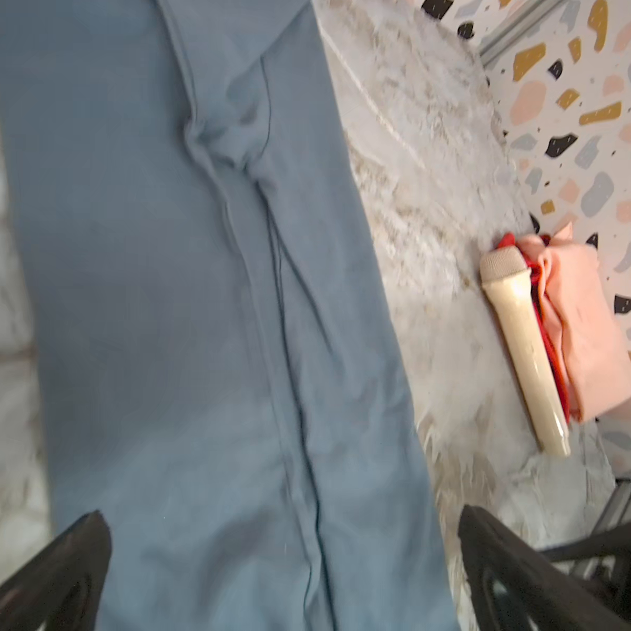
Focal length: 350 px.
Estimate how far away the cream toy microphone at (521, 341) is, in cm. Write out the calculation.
True size ≈ 22.8 cm
Edges: (499, 249), (548, 454)
Size in the image = √((548 − 499)² + (454 − 249)²) = 211 px
Distance from the camera = focal length × true size ÷ size in the image = 350 × 22.8 ÷ 211 = 37.8 cm
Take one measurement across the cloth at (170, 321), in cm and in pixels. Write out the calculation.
True size ≈ 23.8 cm
Edges: (37, 341), (383, 291)
Size in the image = √((383 − 37)² + (341 − 291)²) = 350 px
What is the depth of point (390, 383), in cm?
28.9
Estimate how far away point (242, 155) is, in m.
0.252
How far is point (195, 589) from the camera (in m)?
0.177
